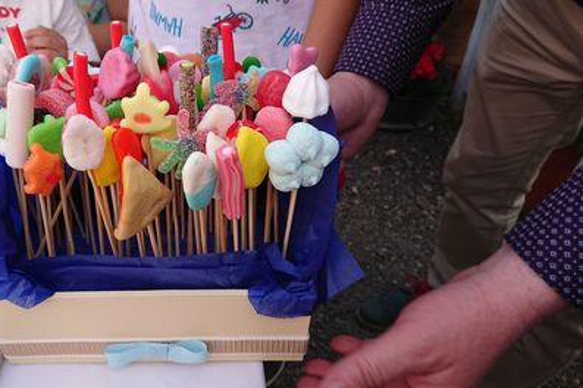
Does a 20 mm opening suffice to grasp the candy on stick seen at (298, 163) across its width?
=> no
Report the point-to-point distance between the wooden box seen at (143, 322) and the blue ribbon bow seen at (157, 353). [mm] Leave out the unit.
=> 42
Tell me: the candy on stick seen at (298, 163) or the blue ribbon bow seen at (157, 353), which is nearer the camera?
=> candy on stick
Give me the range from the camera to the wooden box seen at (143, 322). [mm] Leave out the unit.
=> 826
